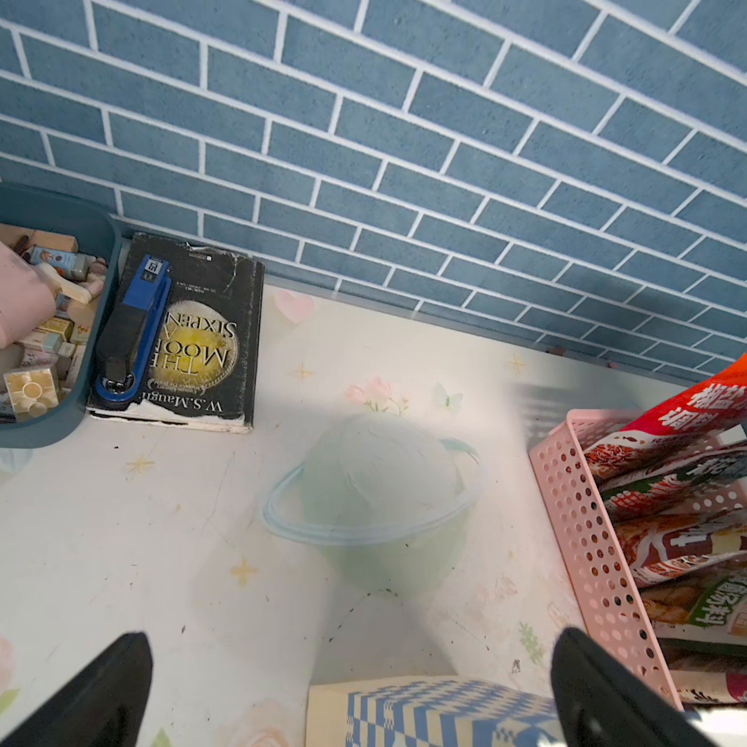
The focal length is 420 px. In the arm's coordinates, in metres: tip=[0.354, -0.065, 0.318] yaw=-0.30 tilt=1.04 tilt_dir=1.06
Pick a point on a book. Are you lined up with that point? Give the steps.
Book: pixel (210, 310)
Where the gripper would land if lowered vertically: (229, 660)
Gap right in the picture: about -0.066 m
Gap up in the picture: about 0.316 m
Picture right, in the arm's axes = (cos(yaw), sin(yaw)) = (cos(-0.30), sin(-0.30)) = (0.955, -0.296)
Picture up, in the arm's axes = (-sin(yaw), cos(yaw)) = (0.296, 0.955)
Move = gap right * picture right + gap up * picture up = -0.066 * (0.955, -0.296) + 0.316 * (0.296, 0.955) = (0.031, 0.321) m
Target = tip + move = (0.354, -0.065) + (0.031, 0.321) = (0.385, 0.256) m
Distance to move = sqrt(0.031^2 + 0.321^2) = 0.322 m
Lined up (within 0.02 m)? 0.322 >= 0.02, so no
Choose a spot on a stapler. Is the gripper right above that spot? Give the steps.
Stapler: pixel (133, 322)
Where the gripper would land if lowered vertically: (229, 660)
Gap right in the picture: about -0.124 m
Gap up in the picture: about 0.245 m
Picture right, in the arm's axes = (cos(yaw), sin(yaw)) = (cos(-0.30), sin(-0.30)) = (0.955, -0.296)
Picture up, in the arm's axes = (-sin(yaw), cos(yaw)) = (0.296, 0.955)
Move = gap right * picture right + gap up * picture up = -0.124 * (0.955, -0.296) + 0.245 * (0.296, 0.955) = (-0.046, 0.271) m
Target = tip + move = (0.354, -0.065) + (-0.046, 0.271) = (0.308, 0.206) m
Distance to move = sqrt((-0.046)^2 + 0.271^2) = 0.275 m
Lined up (within 0.02 m)? 0.275 >= 0.02, so no
